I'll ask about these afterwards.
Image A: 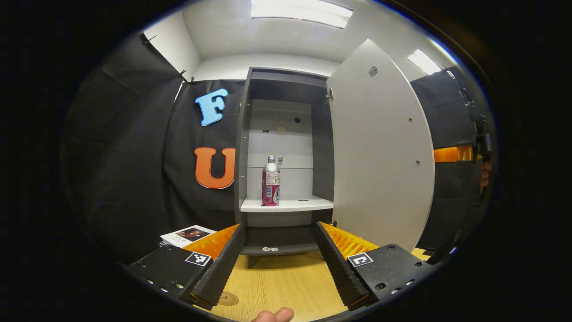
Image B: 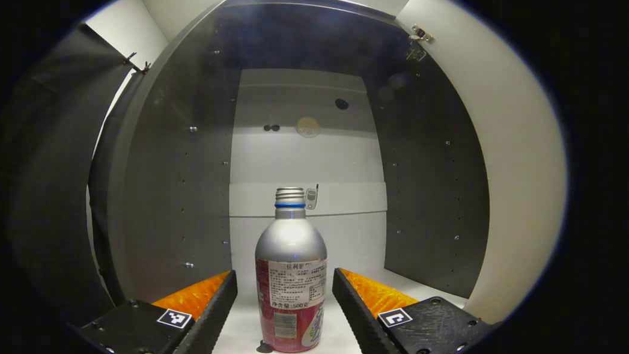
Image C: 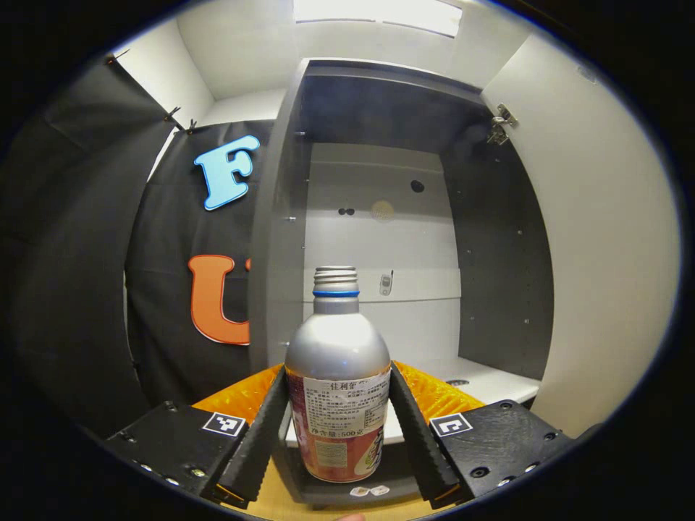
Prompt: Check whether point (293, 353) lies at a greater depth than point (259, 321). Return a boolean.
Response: False

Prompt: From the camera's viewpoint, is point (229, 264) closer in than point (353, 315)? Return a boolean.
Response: False

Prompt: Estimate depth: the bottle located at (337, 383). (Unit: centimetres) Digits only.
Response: 9.3

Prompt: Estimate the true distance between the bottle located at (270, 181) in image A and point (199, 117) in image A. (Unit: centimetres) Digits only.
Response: 82.8

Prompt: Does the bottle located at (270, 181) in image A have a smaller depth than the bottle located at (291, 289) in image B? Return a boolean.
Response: False

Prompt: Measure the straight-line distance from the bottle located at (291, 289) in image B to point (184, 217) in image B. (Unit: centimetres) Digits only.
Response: 12.5

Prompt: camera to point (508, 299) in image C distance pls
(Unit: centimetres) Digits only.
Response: 31.6

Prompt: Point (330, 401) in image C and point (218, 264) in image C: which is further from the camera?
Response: point (218, 264) in image C

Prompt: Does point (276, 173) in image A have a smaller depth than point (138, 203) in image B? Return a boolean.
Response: False

